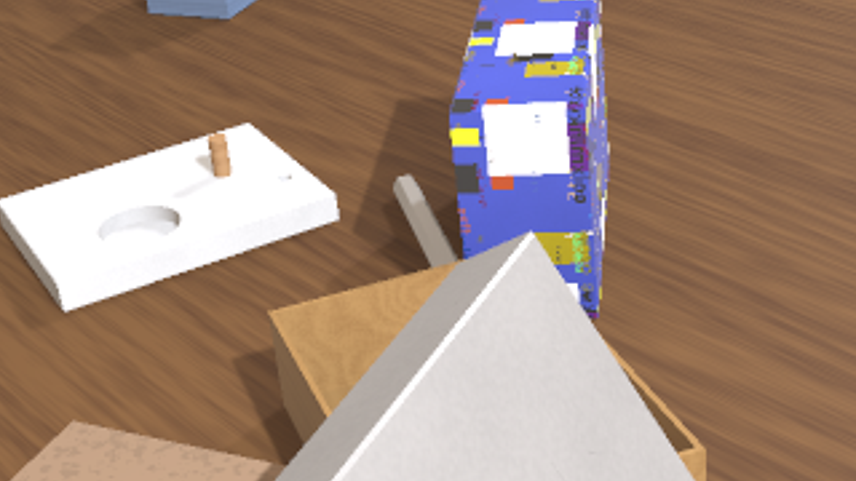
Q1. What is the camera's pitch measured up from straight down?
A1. ~62°

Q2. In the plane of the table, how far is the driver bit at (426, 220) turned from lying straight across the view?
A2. ~77°

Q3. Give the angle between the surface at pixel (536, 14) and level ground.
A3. ~0°

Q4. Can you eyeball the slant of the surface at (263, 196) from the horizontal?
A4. ~0°

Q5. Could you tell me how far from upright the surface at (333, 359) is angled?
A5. ~0°

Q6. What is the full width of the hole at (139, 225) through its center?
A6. ~2.7 cm

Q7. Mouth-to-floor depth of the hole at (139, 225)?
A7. ~0.5 cm

